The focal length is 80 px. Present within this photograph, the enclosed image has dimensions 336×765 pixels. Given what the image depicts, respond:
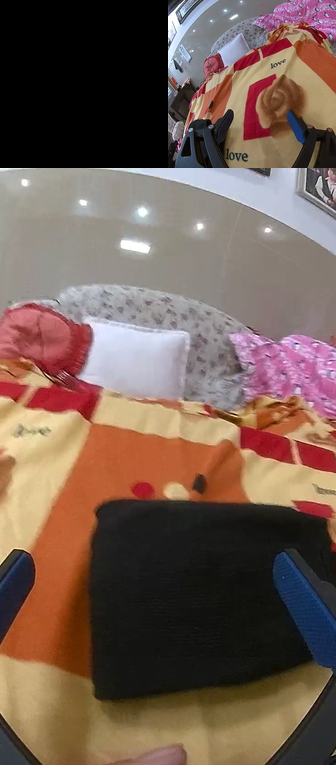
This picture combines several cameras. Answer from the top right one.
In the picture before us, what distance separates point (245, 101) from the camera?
0.666 ft

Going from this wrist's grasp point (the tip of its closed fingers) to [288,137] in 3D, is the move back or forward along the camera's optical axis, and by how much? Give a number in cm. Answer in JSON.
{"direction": "back", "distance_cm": 3.8}

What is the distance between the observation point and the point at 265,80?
8.70 inches

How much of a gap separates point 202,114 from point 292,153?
386mm

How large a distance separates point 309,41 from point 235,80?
0.33 m

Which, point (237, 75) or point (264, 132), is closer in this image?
point (264, 132)

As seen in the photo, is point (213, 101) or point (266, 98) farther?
point (213, 101)

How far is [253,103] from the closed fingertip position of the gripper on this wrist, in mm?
59

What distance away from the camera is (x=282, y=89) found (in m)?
0.16

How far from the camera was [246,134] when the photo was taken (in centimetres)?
13.0

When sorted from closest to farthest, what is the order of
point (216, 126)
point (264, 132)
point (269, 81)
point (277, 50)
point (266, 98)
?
point (216, 126)
point (264, 132)
point (266, 98)
point (269, 81)
point (277, 50)

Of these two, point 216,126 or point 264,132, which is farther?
point 264,132

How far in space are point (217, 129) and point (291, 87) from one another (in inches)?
6.01

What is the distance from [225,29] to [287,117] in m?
1.50

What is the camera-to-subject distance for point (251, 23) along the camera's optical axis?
0.80m

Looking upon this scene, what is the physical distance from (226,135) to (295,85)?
0.627 feet

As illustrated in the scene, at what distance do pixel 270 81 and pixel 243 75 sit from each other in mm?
132

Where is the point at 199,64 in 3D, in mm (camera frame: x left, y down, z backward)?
(1172, -445, -1435)

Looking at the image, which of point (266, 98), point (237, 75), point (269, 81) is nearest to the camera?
point (266, 98)

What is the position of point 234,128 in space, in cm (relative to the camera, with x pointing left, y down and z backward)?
(4.3, 10.0, -15.8)

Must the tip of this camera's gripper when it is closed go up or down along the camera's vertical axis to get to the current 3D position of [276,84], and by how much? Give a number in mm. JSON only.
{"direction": "up", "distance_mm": 43}

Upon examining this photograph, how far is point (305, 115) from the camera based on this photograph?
0.316 feet

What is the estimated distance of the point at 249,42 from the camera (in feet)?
2.95

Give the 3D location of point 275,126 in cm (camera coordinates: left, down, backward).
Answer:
(-3.7, 6.9, -11.5)

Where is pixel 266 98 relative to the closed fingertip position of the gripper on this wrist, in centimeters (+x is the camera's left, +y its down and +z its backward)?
(-1.8, -1.2, -4.4)

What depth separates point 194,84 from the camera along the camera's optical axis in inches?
68.47

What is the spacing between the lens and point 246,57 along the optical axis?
1.113 feet
